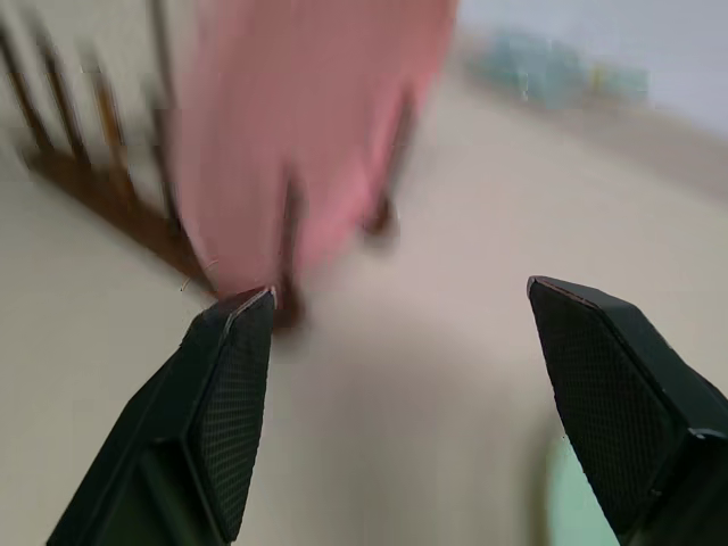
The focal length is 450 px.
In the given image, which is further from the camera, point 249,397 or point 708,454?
point 249,397

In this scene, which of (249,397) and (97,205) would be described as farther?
(97,205)

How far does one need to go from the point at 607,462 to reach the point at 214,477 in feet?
0.20

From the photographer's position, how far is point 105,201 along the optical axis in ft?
0.79

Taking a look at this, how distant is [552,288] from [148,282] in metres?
0.20

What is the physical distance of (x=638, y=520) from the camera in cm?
6.5

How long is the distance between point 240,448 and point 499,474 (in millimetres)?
155

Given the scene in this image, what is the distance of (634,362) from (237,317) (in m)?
0.06

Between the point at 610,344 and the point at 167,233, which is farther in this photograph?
the point at 167,233

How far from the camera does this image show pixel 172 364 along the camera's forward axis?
0.07 metres

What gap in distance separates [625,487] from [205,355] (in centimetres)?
6.7

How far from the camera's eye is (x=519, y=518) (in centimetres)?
18.3

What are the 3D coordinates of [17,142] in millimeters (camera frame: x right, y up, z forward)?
(-206, 78, 268)

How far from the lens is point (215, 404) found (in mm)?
65

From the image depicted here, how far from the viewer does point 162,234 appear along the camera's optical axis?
227 millimetres

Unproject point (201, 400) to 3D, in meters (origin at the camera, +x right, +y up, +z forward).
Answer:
(-0.022, -0.018, 0.063)

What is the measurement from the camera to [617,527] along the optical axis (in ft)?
0.23

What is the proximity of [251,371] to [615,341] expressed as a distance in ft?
0.20

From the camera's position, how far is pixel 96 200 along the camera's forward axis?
0.24 metres

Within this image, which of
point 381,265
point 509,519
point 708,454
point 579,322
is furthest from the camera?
point 381,265

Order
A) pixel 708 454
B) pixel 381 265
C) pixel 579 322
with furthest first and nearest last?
pixel 381 265 → pixel 579 322 → pixel 708 454

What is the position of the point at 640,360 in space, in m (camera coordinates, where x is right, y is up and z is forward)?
(0.041, -0.013, 0.065)

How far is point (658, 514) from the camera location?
6.2cm
